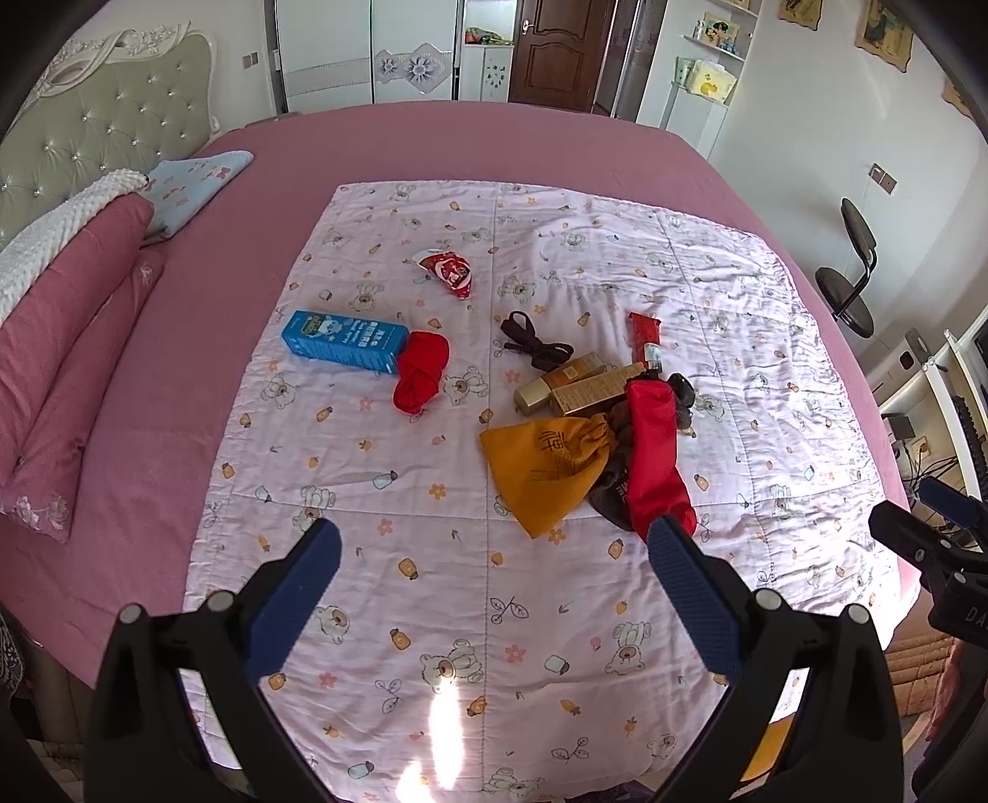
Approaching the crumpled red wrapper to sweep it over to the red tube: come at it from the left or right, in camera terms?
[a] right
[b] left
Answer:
[b]
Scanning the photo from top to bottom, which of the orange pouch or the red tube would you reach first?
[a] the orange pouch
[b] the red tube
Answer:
[b]
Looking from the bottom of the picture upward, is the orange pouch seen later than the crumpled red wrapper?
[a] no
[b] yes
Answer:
[a]
